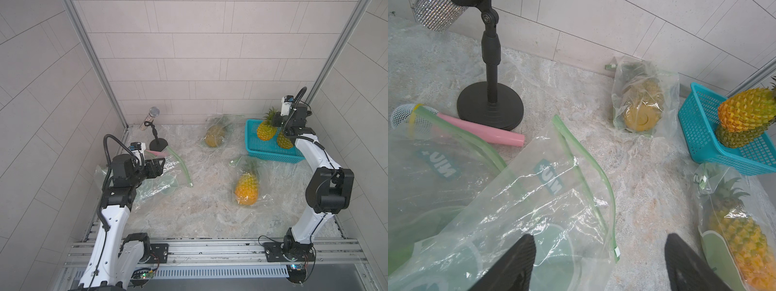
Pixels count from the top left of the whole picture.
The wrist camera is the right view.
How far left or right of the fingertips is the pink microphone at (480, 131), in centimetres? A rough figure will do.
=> Maybe 20 cm to the left.
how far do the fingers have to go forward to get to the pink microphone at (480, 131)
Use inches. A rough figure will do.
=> The pink microphone at (480, 131): 8 in.
